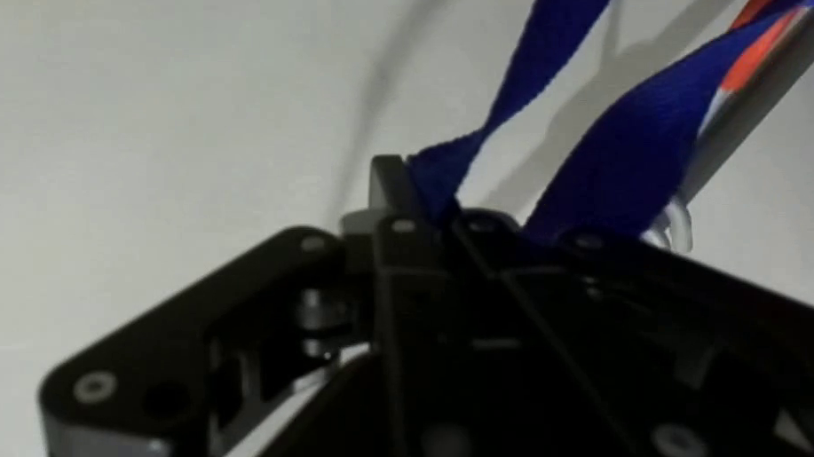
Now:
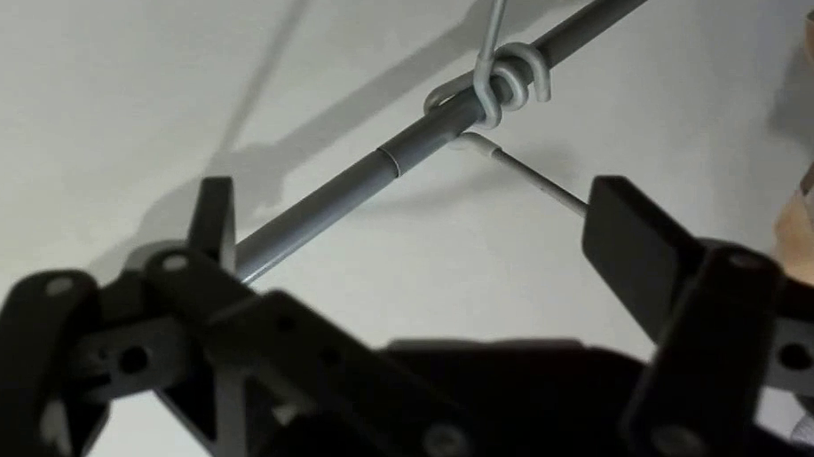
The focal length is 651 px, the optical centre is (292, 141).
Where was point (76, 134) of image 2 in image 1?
hidden
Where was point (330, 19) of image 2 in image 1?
hidden
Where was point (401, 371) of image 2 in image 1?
on the gripper
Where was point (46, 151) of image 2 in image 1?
hidden
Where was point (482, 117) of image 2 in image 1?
hidden
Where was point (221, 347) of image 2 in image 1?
on the gripper
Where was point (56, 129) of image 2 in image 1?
hidden
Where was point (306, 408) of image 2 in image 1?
on the gripper
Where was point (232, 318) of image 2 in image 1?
on the gripper
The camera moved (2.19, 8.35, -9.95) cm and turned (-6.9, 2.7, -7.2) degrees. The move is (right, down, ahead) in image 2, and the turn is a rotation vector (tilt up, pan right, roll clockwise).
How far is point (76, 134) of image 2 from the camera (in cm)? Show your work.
Match in image 1: hidden, so can't triangulate
Depth by eye: about 53.5 cm
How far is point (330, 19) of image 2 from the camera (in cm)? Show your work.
Match in image 1: hidden, so can't triangulate
Depth by eye: about 62.9 cm
